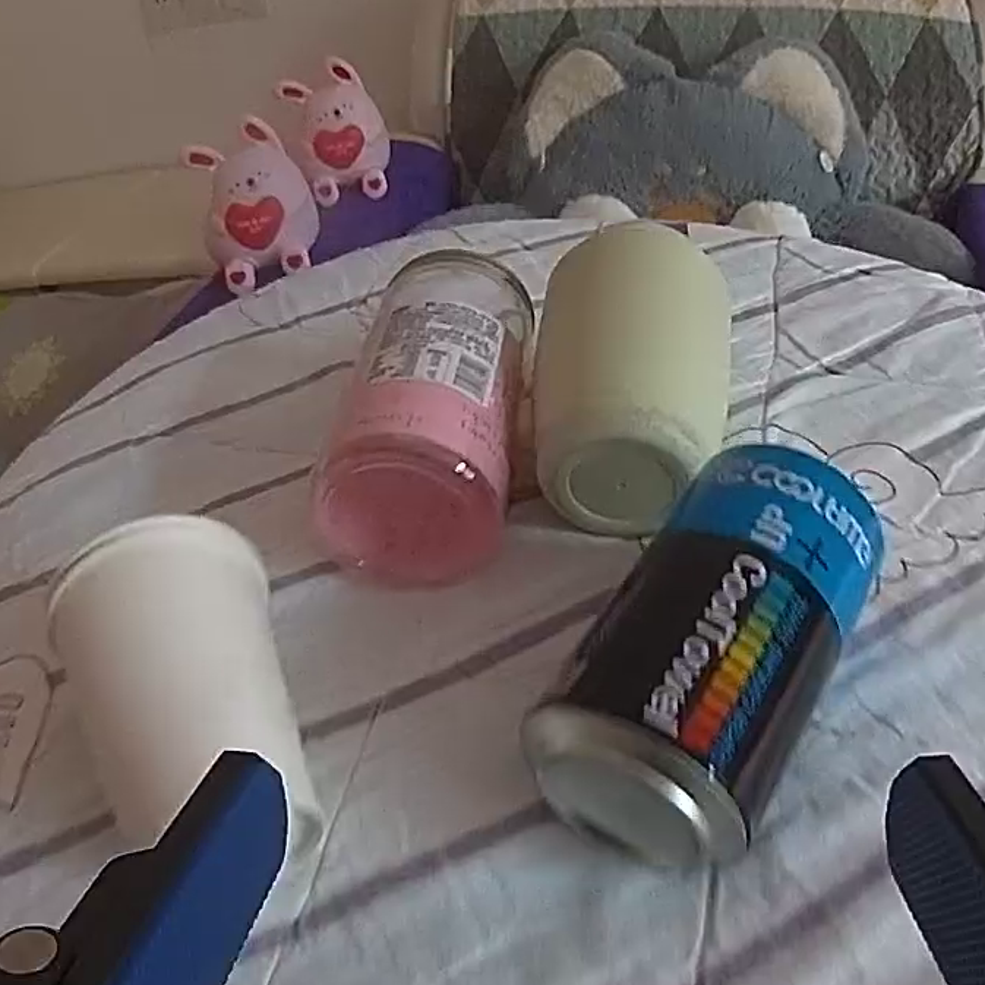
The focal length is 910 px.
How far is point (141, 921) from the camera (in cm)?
7.6
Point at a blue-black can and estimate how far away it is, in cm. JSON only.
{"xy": [668, 728], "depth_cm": 19.9}
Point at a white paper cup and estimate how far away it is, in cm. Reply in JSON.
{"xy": [155, 622], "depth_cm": 22.5}
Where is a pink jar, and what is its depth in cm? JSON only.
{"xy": [416, 463], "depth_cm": 28.5}
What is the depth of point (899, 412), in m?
0.37
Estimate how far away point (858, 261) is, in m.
0.47
